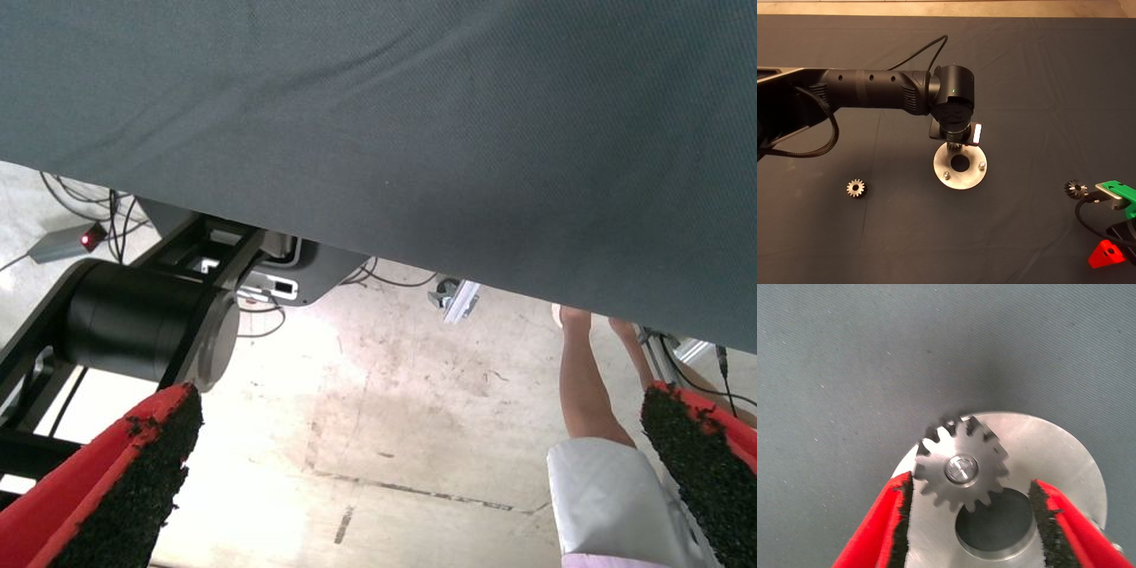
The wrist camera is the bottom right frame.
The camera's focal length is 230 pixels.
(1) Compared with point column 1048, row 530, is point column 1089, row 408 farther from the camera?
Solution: yes
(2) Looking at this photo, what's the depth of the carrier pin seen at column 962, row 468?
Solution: about 95 millimeters
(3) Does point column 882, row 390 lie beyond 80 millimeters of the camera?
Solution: yes
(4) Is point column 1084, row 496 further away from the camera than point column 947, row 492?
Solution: yes
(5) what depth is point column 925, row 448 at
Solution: about 97 millimeters
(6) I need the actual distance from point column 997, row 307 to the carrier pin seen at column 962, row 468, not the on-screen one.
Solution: about 82 millimeters
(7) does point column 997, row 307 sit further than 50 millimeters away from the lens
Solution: yes
